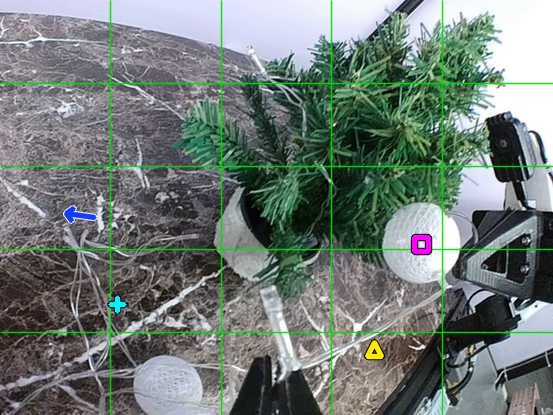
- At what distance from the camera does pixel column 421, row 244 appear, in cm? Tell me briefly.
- It's roughly 15.1 centimeters from the lens.
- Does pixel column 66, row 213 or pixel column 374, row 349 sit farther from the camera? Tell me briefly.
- Looks like pixel column 374, row 349.
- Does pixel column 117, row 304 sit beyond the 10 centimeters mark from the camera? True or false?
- True
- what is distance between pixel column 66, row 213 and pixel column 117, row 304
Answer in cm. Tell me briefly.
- 9.3 centimeters or so.
